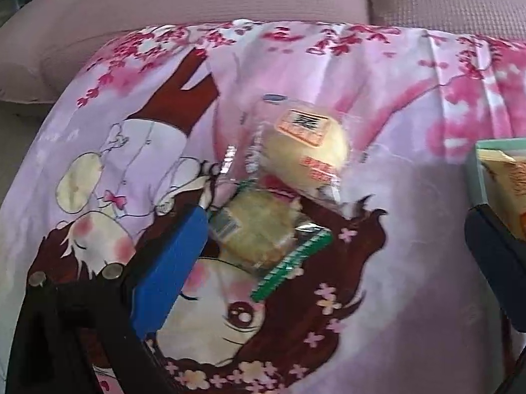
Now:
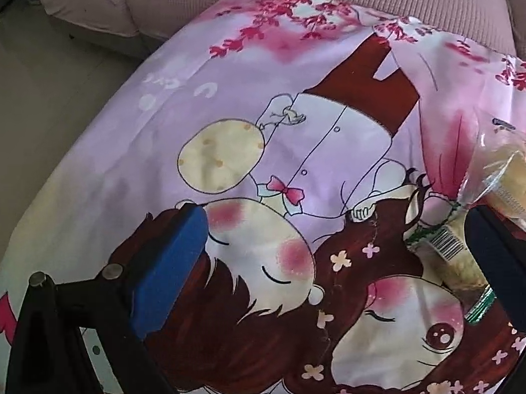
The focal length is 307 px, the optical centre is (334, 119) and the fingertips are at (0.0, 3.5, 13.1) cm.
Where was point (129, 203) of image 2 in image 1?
[35, 233]
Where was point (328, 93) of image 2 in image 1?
[146, 114]
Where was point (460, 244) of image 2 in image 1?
[234, 223]
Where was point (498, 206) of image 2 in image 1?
[283, 179]
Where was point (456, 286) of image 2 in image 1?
[244, 264]
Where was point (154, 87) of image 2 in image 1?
[44, 143]
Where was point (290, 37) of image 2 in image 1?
[131, 73]
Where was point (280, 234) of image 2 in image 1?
[114, 234]
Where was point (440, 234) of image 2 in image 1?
[218, 216]
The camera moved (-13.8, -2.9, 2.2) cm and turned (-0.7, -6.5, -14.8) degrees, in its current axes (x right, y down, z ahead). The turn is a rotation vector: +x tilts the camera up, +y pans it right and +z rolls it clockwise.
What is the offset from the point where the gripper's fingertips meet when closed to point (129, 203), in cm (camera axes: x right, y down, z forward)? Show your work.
In image 1: (35, 233)
Lens distortion: noticeable, but triangulation still works here
Without the rotation = (35, 233) rotated by (0.7, 6.5, 14.8) degrees = (81, 150)
Shift in y = 150 - 203 = -53 px
Pixels from centre = 150 - 119 = 31 px
Depth = (focal length × move down - pixels from centre × move ahead) / shift = (307 × (-2.9) - 31 × 2.2) / (-53) = (-890.3 - 68.2) / (-53) = -958.5 / (-53) = 18.1 cm
Right of the camera ≈ -14.9 cm
Down from the camera ≈ 6.1 cm
From the fingertips = (right, down, depth) - fingertips = (-14.9, 6.1, 18.1) - (0.0, 3.5, 13.1) = (-14.9, 2.6, 5.0) cm
Is that point where the fingertips would close? no
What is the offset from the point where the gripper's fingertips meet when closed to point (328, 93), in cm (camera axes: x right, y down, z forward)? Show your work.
In image 1: (146, 114)
Lens distortion: too large to triangulate
Depth ≈ 25.1 cm
Right of the camera = (x - centre x) × depth / focal length = (328 - 334) × 25.1 / 307 = -0.5 cm
Down from the camera = (y - centre y) × depth / focal length = (93 - 119) × 25.1 / 307 = -2.1 cm
From the fingertips = (right, down, depth) - fingertips = (-0.5, -2.1, 25.1) - (0.0, 3.5, 13.1) = (-0.5, -5.6, 12.0) cm
Is that point where the fingertips would close? no
